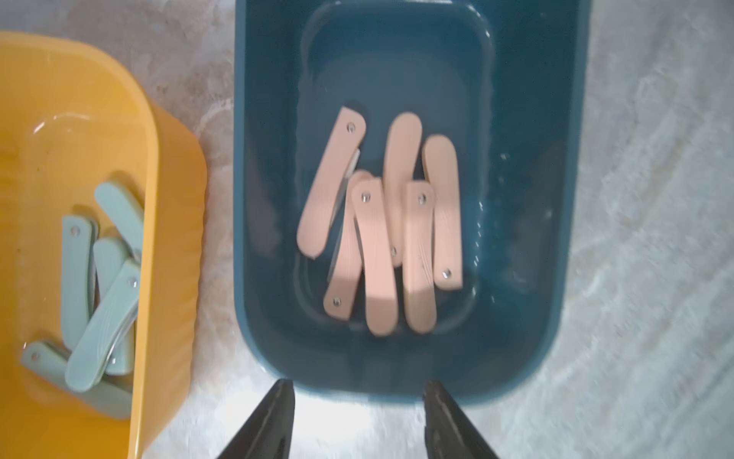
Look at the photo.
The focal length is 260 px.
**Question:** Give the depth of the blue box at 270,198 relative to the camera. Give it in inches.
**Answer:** About 6.2in

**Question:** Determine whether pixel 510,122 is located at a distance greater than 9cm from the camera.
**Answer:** Yes

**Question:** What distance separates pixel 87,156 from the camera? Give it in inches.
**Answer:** About 7.7in

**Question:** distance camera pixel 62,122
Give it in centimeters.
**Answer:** About 19.3cm

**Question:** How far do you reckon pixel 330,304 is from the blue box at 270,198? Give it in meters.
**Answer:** About 0.081m

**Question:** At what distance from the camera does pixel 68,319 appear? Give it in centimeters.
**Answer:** About 19.5cm

